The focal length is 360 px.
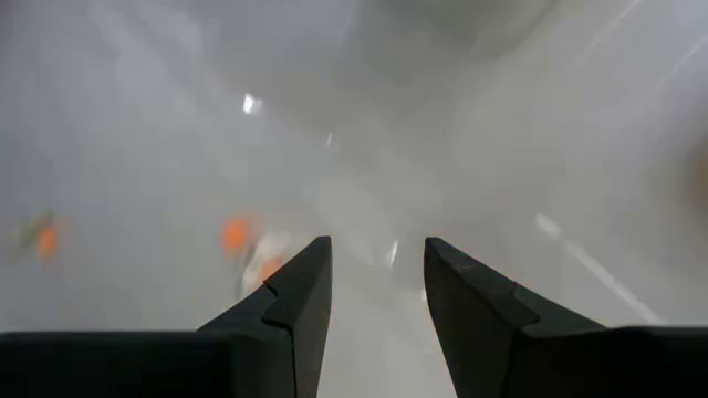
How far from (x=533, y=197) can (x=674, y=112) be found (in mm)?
87

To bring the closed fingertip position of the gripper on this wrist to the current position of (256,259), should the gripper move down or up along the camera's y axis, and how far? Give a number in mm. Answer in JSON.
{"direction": "down", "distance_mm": 28}

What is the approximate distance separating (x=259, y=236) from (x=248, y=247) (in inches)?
0.50

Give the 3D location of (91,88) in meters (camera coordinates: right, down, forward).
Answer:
(-0.251, -0.104, 0.345)

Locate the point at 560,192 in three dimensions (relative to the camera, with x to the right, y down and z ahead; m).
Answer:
(0.124, -0.002, 0.213)

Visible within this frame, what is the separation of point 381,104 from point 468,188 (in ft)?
0.27

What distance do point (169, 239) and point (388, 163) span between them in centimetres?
19.2

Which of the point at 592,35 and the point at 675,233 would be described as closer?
the point at 675,233

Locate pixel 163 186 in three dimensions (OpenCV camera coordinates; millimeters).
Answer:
(-160, -9, 305)

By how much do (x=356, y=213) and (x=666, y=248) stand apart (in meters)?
0.18

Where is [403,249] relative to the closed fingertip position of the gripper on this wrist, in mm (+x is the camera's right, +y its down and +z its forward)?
(24, 16, 129)

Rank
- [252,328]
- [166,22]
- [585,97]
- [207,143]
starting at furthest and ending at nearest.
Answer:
[166,22] → [207,143] → [585,97] → [252,328]

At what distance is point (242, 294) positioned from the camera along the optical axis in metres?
0.27

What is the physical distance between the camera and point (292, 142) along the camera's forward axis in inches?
10.67

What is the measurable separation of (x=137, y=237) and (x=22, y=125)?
0.664 feet

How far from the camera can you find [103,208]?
324 mm

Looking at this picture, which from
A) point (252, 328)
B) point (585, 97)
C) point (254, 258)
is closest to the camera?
point (252, 328)

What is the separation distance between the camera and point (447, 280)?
8.8 centimetres

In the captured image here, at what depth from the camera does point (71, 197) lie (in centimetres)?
33.9

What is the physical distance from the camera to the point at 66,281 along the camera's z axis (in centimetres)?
33.0

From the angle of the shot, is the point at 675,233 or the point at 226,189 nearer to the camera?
the point at 675,233

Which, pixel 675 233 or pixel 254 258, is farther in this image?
pixel 254 258

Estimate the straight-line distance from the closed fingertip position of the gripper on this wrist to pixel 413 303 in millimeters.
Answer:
136

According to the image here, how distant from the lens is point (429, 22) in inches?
9.73

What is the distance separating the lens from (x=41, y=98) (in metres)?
0.37

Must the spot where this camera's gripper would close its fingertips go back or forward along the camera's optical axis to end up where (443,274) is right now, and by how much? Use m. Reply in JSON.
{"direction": "back", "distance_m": 0.019}

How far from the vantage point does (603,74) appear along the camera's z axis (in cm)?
21.2
